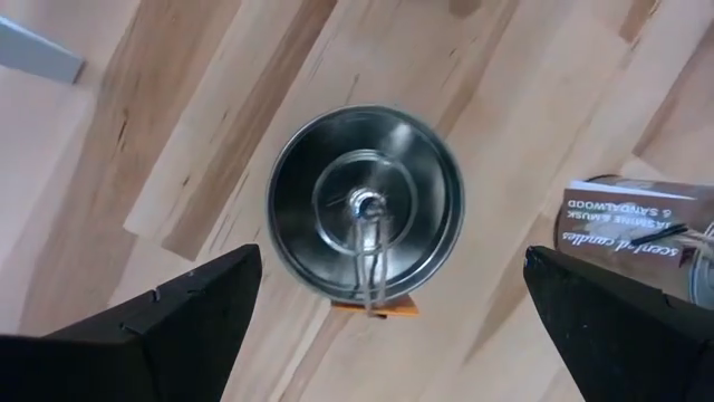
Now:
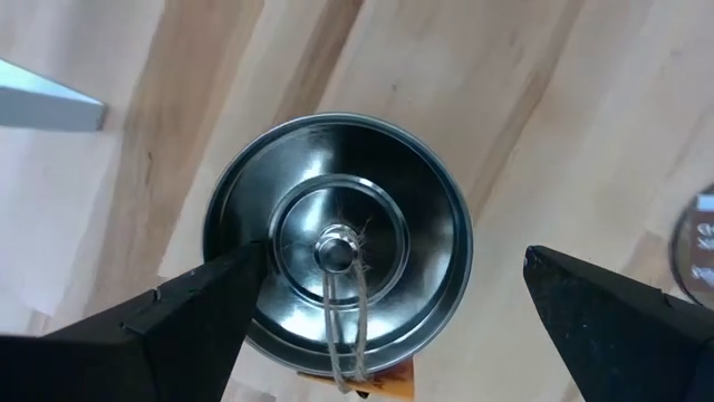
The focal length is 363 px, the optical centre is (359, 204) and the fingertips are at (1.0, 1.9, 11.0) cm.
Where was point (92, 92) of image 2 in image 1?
[71, 48]
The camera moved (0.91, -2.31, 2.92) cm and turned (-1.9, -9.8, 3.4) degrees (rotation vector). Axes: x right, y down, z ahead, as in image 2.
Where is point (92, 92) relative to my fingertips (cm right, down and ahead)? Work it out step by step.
Same point in image 1: (71, 48)
Lens distortion: small
Corrected for the turn = (71, 48) rotated by (1.9, 9.8, -3.4) degrees = (150, 66)
Disparity in x = 150 - 92 = 58 px
Pixels from centre = 150 - 359 = -209 px
Depth = (focal length * move right - pixels from centre * move ahead) / disparity = (363 * 0.91 - (-209) * 2.92) / 58 = (330.33 - (-610.28)) / 58 = 940.61 / 58 = 16.2 cm
Right of the camera: about -12.1 cm
Down from the camera: about -5.1 cm
Offset = (right, down, depth) - fingertips = (-12.1, -5.1, 16.2) - (1.0, 1.9, 11.0) = (-13.1, -7.0, 5.2) cm
Between the fingers? no
